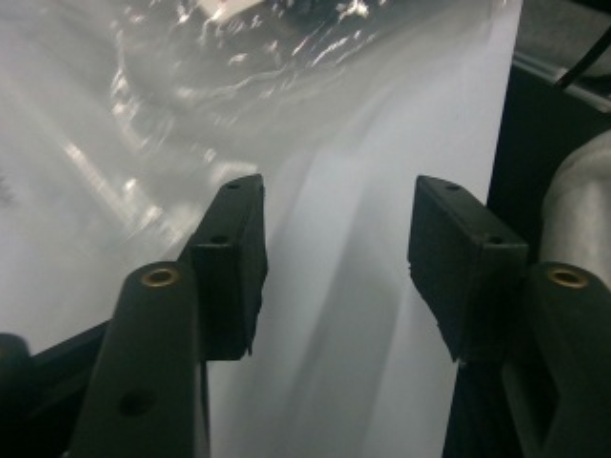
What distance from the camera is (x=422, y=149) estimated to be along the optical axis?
14.1 cm

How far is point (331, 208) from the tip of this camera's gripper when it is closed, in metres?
0.017

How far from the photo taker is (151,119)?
128 millimetres

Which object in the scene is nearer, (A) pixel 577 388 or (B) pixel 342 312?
(A) pixel 577 388

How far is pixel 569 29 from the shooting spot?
132.0 cm

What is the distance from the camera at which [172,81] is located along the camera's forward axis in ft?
0.444

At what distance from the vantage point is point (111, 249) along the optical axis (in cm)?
10.8

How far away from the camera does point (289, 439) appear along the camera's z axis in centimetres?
9.6

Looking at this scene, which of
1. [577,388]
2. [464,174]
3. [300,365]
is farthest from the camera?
[464,174]

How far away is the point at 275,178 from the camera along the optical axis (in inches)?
4.95

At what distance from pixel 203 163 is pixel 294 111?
0.119ft

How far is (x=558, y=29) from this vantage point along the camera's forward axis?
131.0 centimetres

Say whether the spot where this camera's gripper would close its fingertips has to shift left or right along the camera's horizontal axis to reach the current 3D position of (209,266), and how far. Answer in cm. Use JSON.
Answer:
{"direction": "left", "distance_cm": 2.4}

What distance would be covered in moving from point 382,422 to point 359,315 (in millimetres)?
27

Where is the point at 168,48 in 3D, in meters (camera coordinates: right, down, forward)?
(-0.046, -0.061, 0.141)

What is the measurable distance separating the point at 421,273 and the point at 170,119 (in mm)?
88

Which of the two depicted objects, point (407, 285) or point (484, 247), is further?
point (407, 285)

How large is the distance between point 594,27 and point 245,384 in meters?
1.734

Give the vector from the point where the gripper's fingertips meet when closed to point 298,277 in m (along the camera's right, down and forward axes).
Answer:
(-0.008, 0.018, 0.006)

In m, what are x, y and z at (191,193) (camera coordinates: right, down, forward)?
(-0.032, -0.010, 0.119)

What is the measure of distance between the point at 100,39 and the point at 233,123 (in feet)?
0.178

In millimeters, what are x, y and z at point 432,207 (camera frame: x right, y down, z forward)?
(28, -5, 92)

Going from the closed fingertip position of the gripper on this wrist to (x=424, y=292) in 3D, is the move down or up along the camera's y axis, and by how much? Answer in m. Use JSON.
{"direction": "down", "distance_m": 0.019}

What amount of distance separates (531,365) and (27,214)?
12.0cm

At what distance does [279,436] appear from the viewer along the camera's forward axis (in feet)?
0.314

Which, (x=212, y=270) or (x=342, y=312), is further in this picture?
(x=342, y=312)

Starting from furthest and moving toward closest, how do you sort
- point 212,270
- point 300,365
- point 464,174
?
point 464,174 → point 300,365 → point 212,270
